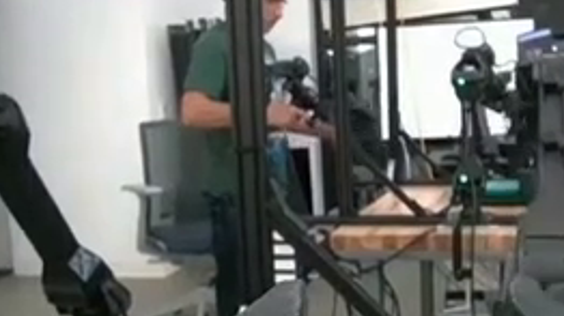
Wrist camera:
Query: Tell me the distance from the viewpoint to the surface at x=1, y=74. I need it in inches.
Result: Seen from the camera, the surface at x=1, y=74 lies at a depth of 190.7 inches.
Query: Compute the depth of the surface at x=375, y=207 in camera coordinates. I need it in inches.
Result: From where the picture was taken, the surface at x=375, y=207 is about 90.7 inches away.
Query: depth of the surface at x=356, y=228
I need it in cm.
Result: Along the camera's viewing axis, the surface at x=356, y=228 is 196.7 centimeters out.
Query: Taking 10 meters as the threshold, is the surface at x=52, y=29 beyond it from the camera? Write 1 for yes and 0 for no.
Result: 0
